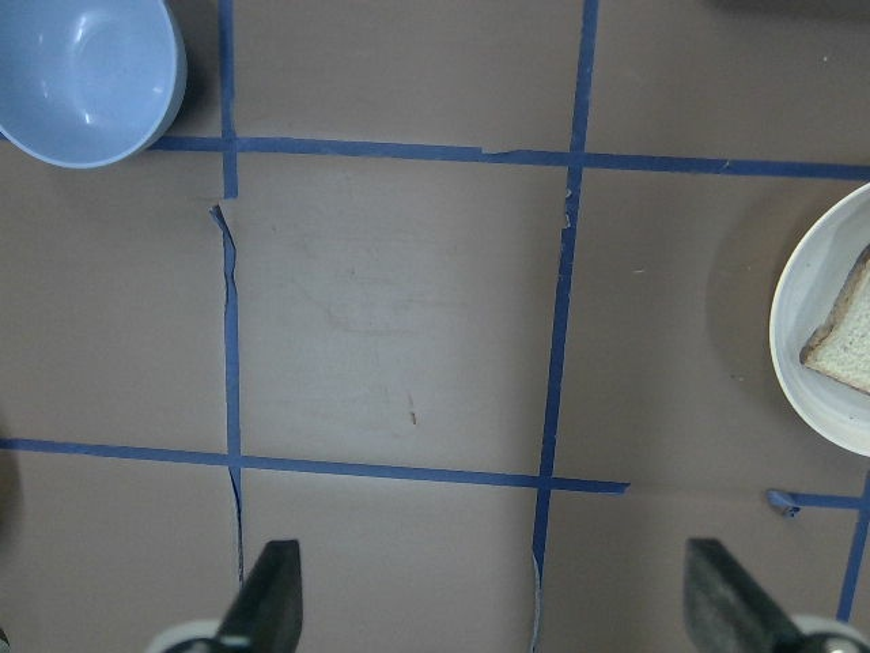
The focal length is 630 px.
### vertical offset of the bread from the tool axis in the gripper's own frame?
up: 12 mm

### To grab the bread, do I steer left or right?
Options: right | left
right

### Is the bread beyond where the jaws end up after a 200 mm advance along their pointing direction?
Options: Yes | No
Yes

